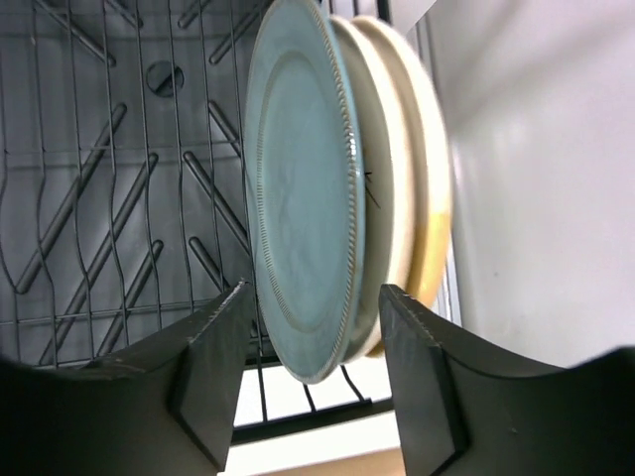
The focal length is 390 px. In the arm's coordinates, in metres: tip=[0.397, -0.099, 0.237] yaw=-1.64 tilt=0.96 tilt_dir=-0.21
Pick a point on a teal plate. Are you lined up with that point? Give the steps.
Teal plate: at (303, 154)
Spot straight below the gripper: (284, 283)
Offset right in the image ≈ 0.006 m
Offset up in the image ≈ 0.074 m
Image right, in the arm's axes = (cos(yaw), sin(yaw)) = (cos(-1.64), sin(-1.64)) = (-0.069, -0.998)
Image up, in the arm's axes = (-sin(yaw), cos(yaw)) = (0.998, -0.069)
Move = offset right × image right + offset up × image up = 0.006 × (-0.069, -0.998) + 0.074 × (0.998, -0.069) = (0.073, -0.011) m
Target = tip + move = (0.397, -0.099) + (0.073, -0.011) = (0.470, -0.110) m
Length of the move = √(0.073² + (-0.011)²) = 0.074 m
Lined up (within 0.02 m)? 0.074 ≥ 0.02, so no
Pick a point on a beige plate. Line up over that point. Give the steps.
Beige plate: at (429, 138)
Spot straight below the gripper: (284, 283)
Offset right in the image ≈ 0.049 m
Offset up in the image ≈ 0.063 m
Image right, in the arm's axes = (cos(yaw), sin(yaw)) = (cos(-1.64), sin(-1.64)) = (-0.069, -0.998)
Image up, in the arm's axes = (-sin(yaw), cos(yaw)) = (0.998, -0.069)
Move = offset right × image right + offset up × image up = 0.049 × (-0.069, -0.998) + 0.063 × (0.998, -0.069) = (0.059, -0.053) m
Target = tip + move = (0.397, -0.099) + (0.059, -0.053) = (0.456, -0.152) m
Length of the move = √(0.059² + (-0.053)²) = 0.079 m
Already lined up (within 0.02 m)? 0.079 ≥ 0.02, so no
